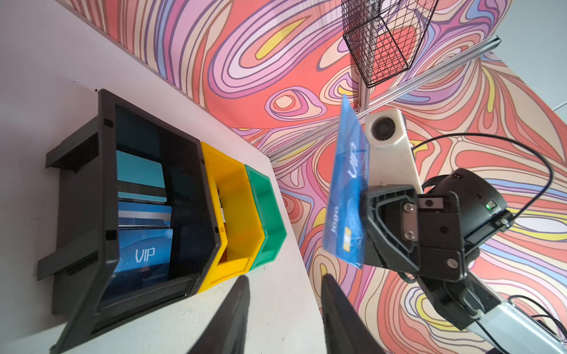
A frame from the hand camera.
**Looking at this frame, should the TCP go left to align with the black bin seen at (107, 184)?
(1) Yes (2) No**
1

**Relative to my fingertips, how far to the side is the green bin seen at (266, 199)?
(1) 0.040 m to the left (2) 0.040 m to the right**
1

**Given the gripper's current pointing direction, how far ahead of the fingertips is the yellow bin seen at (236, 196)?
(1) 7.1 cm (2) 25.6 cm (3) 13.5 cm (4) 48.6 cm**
2

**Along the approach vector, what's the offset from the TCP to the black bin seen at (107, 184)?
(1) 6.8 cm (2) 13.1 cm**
1

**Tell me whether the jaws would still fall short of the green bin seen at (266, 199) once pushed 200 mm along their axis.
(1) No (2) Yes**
2

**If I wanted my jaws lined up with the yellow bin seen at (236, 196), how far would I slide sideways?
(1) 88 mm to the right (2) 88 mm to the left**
2

